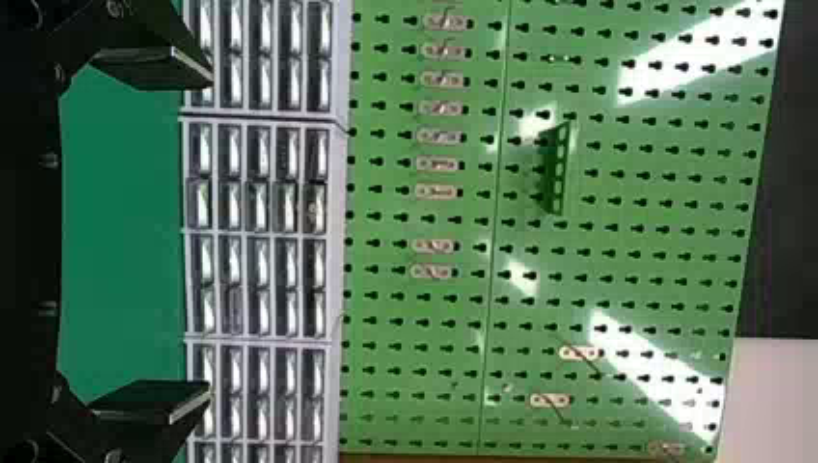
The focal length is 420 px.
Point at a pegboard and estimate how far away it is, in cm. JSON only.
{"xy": [541, 348], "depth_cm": 80.8}
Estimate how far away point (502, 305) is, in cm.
79.7
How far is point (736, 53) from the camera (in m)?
0.749
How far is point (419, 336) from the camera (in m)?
0.801
